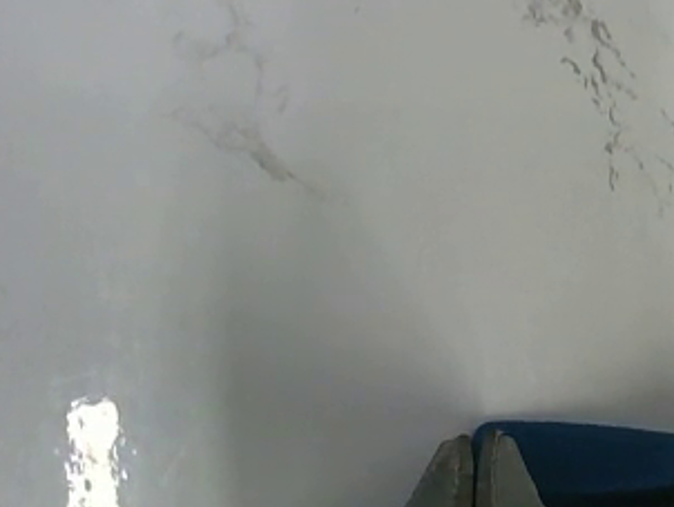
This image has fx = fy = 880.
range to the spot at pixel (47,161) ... 143 mm
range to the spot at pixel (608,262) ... 150 mm
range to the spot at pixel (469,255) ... 148 mm
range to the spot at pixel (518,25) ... 149 mm
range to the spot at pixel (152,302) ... 144 mm
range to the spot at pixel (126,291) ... 144 mm
